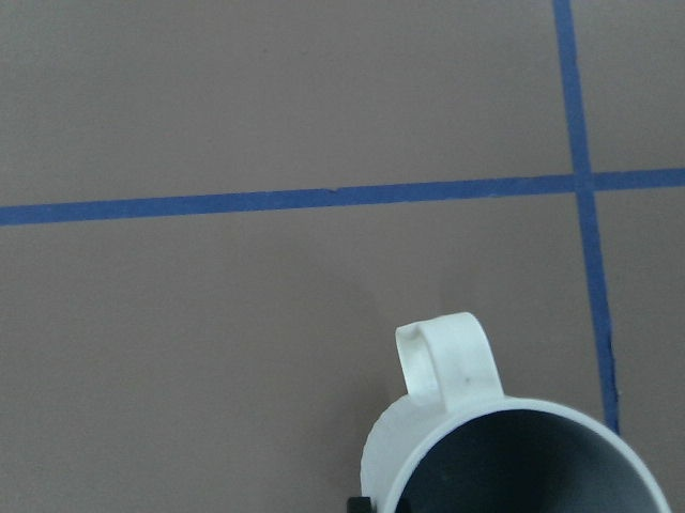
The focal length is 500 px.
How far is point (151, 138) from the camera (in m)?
0.261
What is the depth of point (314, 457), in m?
0.248
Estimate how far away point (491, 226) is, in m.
0.261
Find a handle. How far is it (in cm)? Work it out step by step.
Position in the image: (445, 355)
Opposite edges: (435, 319), (458, 403)
Size in pixels = √((458 - 435)² + (403 - 319)²) = 87 px
Real size ≈ 3.1 cm
Depth = focal length · real size / size in pixels = 500 · 3.1 / 87 = 17.8 cm
